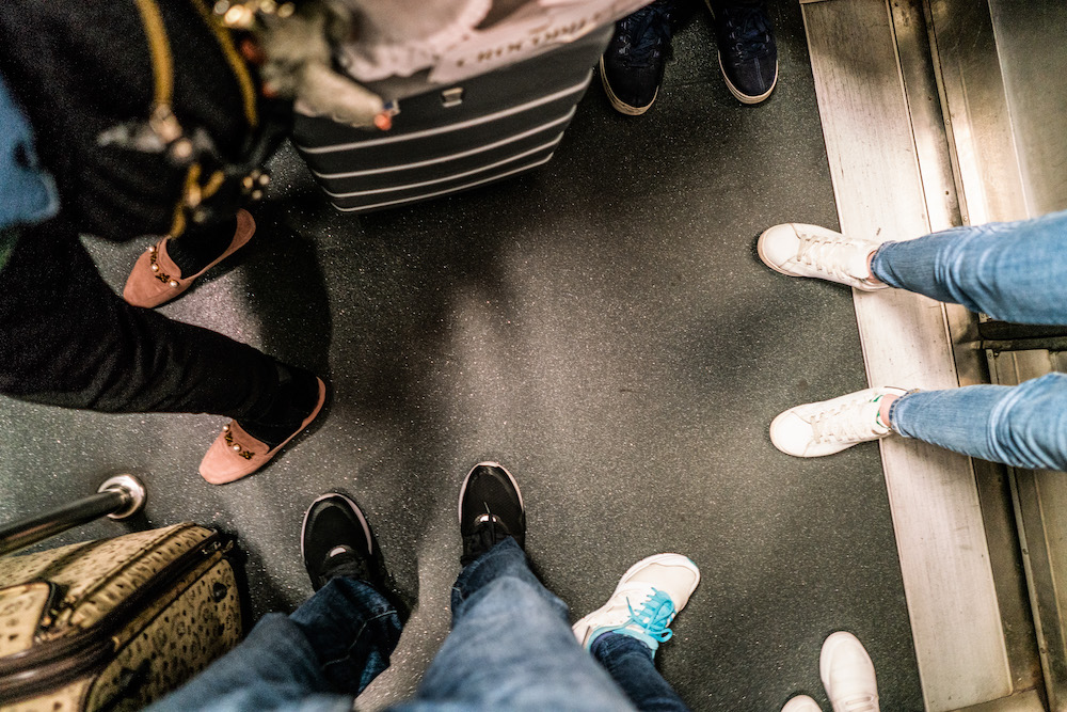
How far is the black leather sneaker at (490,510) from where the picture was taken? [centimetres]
115.6
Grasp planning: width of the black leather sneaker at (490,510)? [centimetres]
12.2
